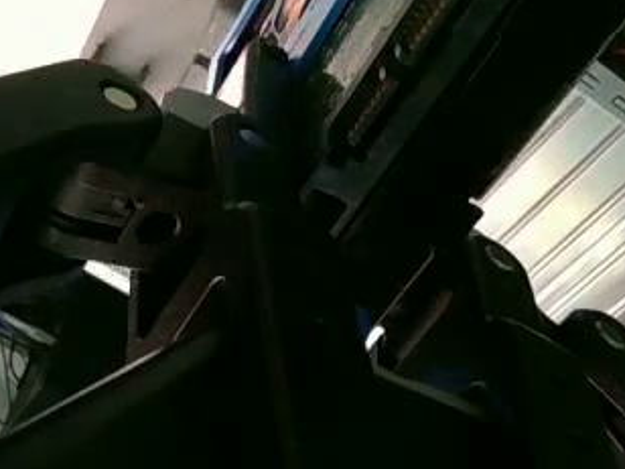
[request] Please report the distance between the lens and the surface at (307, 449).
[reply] 7.2 cm.
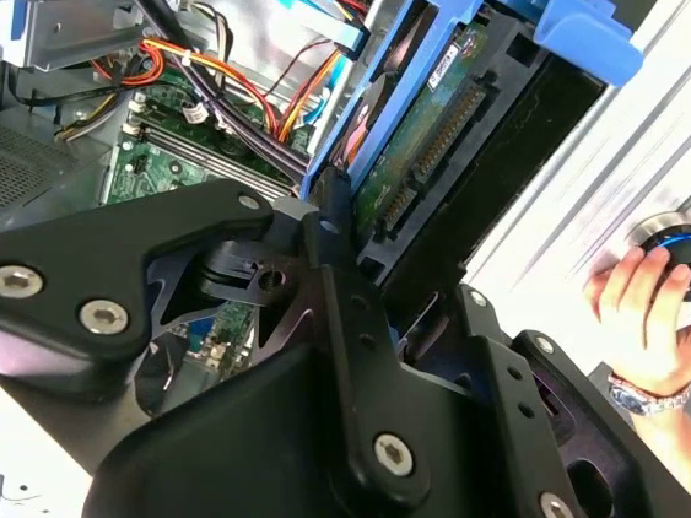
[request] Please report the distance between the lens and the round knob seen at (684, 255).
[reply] 39.4 cm.
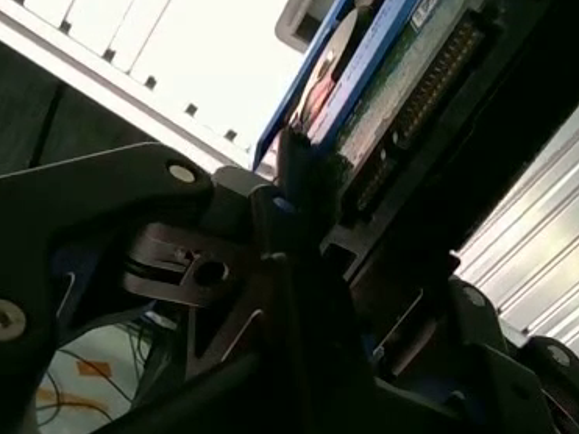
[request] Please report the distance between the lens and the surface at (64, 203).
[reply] 9.4 cm.
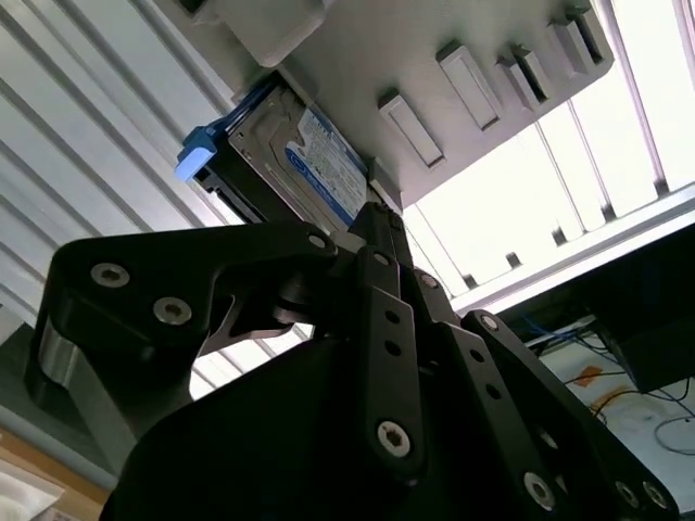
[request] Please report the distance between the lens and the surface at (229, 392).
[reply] 6.9 cm.
